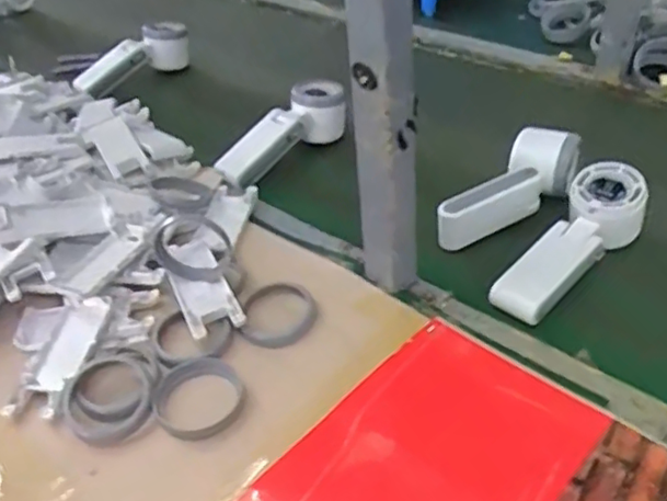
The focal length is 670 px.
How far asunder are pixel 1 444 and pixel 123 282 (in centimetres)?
14.7

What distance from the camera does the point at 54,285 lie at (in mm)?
533

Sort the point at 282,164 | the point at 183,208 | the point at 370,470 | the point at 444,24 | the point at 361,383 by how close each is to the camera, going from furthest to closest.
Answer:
the point at 444,24 > the point at 282,164 > the point at 183,208 > the point at 361,383 > the point at 370,470

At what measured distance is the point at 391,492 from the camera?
1.313 feet

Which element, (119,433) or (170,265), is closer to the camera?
(119,433)

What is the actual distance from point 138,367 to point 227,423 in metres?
0.09

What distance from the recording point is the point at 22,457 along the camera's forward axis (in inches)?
17.13

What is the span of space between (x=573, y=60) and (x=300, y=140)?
0.37m

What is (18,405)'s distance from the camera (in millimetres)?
463

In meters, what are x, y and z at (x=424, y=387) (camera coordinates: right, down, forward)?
(0.061, 0.092, 0.450)

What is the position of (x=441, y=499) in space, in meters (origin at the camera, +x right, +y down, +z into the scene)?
(0.064, 0.146, 0.392)

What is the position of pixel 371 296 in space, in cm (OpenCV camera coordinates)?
(3.0, 3.6, 52.1)

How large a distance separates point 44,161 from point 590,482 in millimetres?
533

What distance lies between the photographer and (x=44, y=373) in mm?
477

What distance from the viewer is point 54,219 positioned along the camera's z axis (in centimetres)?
57.0

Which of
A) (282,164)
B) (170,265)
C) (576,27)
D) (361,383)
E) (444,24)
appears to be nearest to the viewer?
(361,383)

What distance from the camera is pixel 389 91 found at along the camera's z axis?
41.7cm

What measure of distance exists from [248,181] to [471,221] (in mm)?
232

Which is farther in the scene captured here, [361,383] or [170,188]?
[170,188]

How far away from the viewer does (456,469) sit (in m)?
0.40

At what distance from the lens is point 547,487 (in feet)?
1.28

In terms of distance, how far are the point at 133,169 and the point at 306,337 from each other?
0.981 feet

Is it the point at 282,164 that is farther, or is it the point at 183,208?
the point at 282,164
